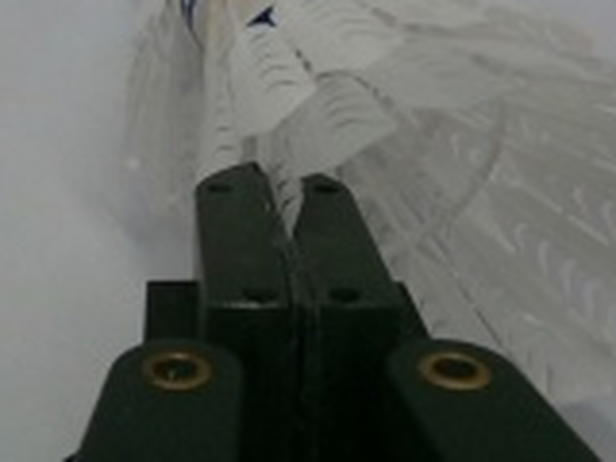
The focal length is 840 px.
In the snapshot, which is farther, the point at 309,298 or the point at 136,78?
the point at 136,78

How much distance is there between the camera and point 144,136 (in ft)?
0.501

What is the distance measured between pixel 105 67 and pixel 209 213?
0.089 m

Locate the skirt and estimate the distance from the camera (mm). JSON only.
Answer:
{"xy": [275, 202], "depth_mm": 95}

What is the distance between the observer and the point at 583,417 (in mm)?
121

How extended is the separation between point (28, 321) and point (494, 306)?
74 millimetres

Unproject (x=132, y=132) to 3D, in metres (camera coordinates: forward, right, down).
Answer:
(0.156, -0.034, -0.019)

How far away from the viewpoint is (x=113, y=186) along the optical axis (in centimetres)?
15.2

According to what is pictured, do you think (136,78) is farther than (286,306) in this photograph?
Yes

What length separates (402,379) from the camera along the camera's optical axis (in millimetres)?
70

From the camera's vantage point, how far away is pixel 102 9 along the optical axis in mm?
177

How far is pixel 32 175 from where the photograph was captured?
0.152 metres

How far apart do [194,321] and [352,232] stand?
19mm

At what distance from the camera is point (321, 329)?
0.076m

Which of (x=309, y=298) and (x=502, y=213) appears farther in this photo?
(x=502, y=213)

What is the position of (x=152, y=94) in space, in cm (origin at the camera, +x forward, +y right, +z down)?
(15.0, -2.9, -2.5)

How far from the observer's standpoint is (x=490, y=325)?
0.374 ft
